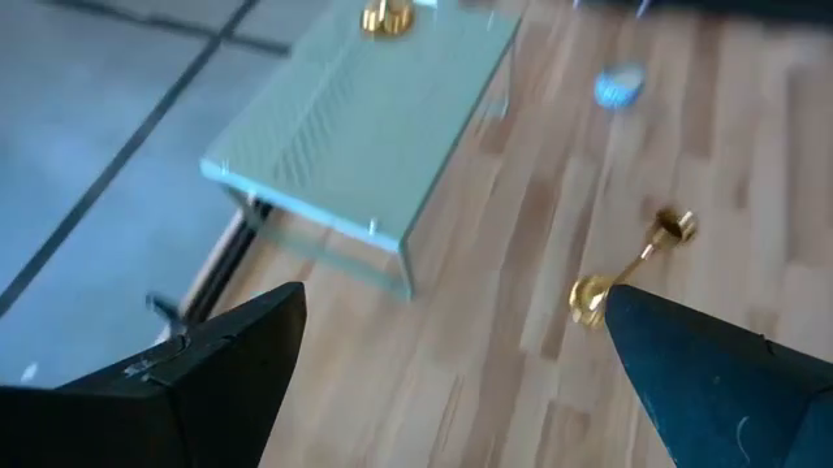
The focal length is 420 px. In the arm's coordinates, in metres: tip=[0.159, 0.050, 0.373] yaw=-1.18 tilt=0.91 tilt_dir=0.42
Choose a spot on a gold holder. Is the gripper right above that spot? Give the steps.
Gold holder: pixel (672, 232)
Going straight down, the gripper lands at: (447, 454)
Gap right in the image ≈ 0.173 m
Gap up in the image ≈ 0.129 m
Image right, in the arm's axes = (cos(yaw), sin(yaw)) = (cos(-1.18), sin(-1.18)) = (0.381, -0.925)
Image up, in the arm's axes = (-sin(yaw), cos(yaw)) = (0.925, 0.381)
Move = gap right × image right + gap up × image up = 0.173 × (0.381, -0.925) + 0.129 × (0.925, 0.381) = (0.185, -0.111) m
Goal = tip + move = (0.159, 0.050) + (0.185, -0.111) = (0.344, -0.061) m
Distance to move = √(0.185² + (-0.111)²) = 0.216 m
Lined up (within 0.02 m)? 0.216 ≥ 0.02, so no
